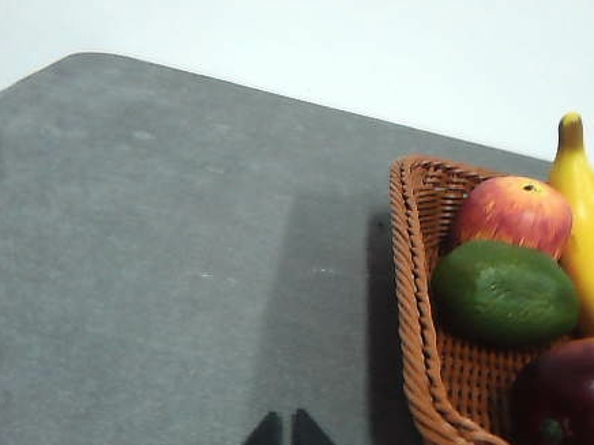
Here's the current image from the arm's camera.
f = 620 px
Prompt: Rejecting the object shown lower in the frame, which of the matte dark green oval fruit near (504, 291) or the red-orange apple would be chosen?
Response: the red-orange apple

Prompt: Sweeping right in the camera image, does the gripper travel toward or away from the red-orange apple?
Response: toward

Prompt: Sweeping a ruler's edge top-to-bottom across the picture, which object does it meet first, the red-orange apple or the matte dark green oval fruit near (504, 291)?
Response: the red-orange apple

